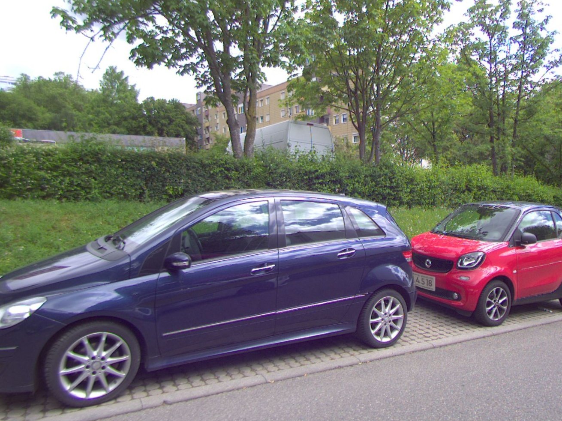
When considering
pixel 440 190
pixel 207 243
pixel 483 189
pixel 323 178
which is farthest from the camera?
pixel 483 189

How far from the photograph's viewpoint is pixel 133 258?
133 inches

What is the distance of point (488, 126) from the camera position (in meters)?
17.7

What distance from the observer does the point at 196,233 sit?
506 centimetres

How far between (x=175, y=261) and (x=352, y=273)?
5.82 feet

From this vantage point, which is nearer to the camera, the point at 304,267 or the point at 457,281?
the point at 304,267

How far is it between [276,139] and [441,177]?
6.10 meters

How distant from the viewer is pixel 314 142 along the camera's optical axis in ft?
44.6

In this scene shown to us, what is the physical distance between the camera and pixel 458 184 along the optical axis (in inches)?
595

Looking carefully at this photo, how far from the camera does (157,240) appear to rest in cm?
350

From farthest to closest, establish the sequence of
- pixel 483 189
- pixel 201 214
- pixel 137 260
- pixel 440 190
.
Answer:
1. pixel 483 189
2. pixel 440 190
3. pixel 201 214
4. pixel 137 260

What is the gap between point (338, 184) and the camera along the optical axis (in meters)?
12.4

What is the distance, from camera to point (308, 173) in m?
11.5

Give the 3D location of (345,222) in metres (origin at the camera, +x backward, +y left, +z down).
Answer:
(-4.21, -0.65, 0.11)

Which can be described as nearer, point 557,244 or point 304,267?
point 304,267

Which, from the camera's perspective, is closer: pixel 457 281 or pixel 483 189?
pixel 457 281

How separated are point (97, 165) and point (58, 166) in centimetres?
69

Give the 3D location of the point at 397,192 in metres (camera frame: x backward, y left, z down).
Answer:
(-13.38, -3.76, -0.55)

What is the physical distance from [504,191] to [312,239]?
50.5 ft

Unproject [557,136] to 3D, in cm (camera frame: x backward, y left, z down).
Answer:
(-1873, -1298, -335)

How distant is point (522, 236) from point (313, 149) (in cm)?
714

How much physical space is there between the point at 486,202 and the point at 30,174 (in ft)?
49.9

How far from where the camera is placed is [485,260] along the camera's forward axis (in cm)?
516
